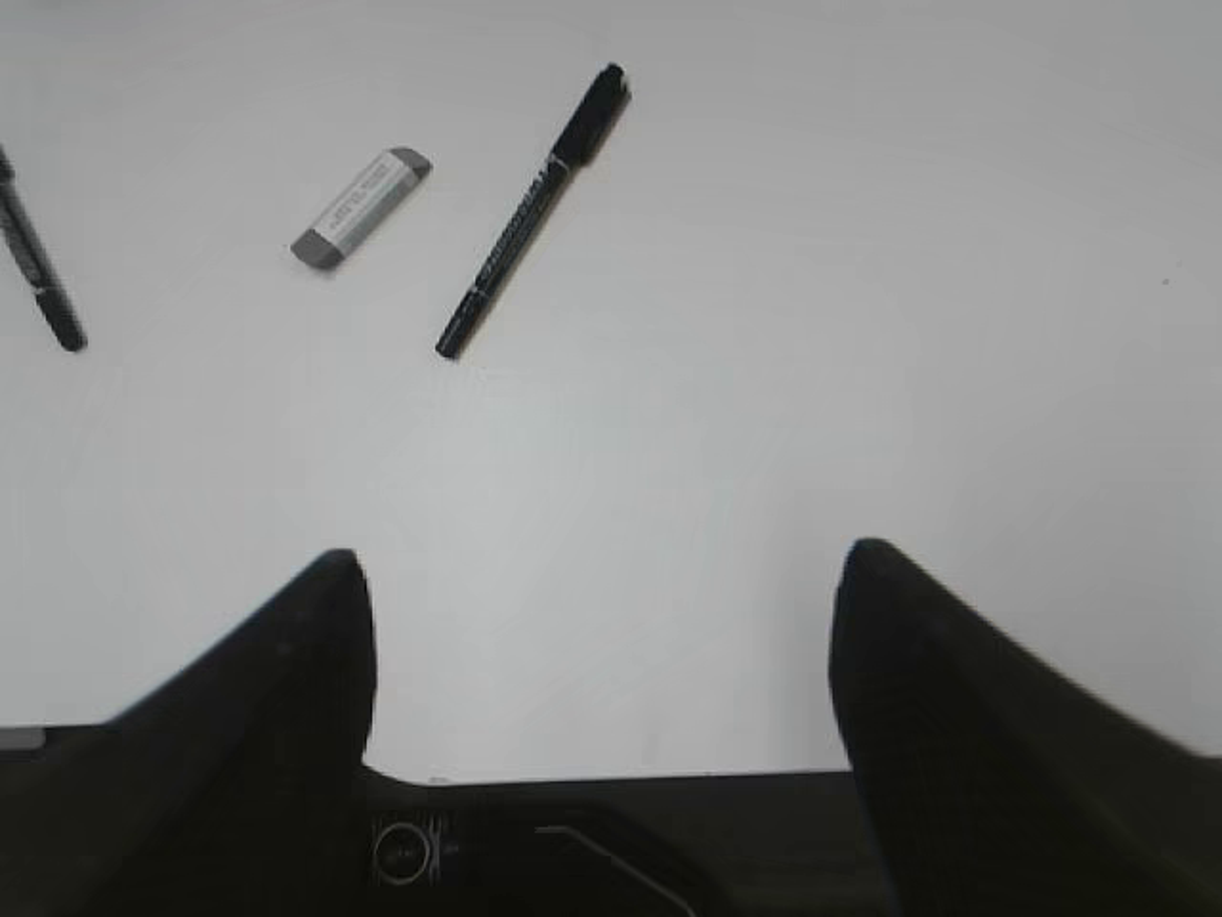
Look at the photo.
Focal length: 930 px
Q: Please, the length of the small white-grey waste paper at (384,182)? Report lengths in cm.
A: 6.3 cm
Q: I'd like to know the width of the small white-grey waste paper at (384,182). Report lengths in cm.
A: 1.8 cm
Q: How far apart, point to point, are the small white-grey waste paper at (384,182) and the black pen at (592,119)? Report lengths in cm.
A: 8.6 cm
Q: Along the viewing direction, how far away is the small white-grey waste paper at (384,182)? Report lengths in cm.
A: 37.3 cm
